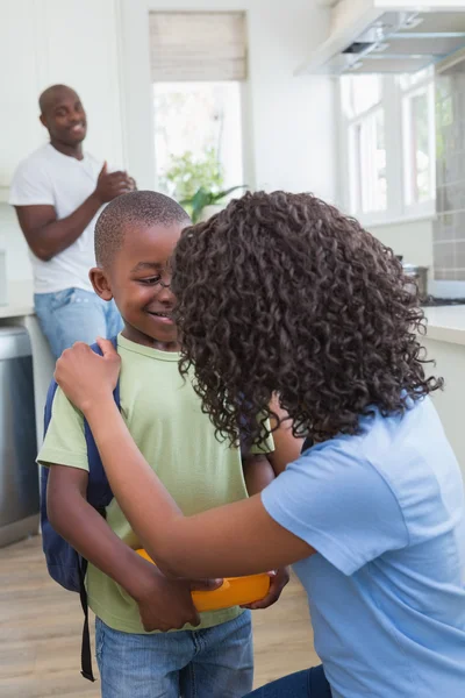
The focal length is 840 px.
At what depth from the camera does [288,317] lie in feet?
2.55

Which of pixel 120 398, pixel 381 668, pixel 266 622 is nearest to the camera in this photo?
pixel 381 668

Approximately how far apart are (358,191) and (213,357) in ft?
15.3

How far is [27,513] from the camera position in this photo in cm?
316

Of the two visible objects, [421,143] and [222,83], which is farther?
[222,83]

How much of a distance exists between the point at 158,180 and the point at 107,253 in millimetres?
4726

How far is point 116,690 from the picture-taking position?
100cm

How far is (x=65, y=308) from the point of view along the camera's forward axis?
281cm

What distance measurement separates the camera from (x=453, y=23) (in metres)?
2.24

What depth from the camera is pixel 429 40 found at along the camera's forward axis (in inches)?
94.3

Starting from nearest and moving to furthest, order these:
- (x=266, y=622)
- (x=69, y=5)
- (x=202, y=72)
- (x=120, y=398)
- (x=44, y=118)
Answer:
1. (x=120, y=398)
2. (x=266, y=622)
3. (x=44, y=118)
4. (x=69, y=5)
5. (x=202, y=72)

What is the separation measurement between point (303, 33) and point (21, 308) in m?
3.09

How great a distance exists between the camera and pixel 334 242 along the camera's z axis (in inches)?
31.1

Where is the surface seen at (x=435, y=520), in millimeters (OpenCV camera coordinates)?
(189, 160, 778)

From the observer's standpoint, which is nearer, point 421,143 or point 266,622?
point 266,622

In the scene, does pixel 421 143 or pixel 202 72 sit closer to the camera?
pixel 421 143

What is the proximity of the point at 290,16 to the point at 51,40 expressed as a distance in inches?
64.6

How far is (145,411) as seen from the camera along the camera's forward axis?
100 centimetres

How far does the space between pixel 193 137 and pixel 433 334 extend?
8.41 meters

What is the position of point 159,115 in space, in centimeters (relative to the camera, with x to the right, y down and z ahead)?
(-75, -240, 862)

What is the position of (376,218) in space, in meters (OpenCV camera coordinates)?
(0.85, -0.78, 4.95)

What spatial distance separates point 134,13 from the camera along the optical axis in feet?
16.2

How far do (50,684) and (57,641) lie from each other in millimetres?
250
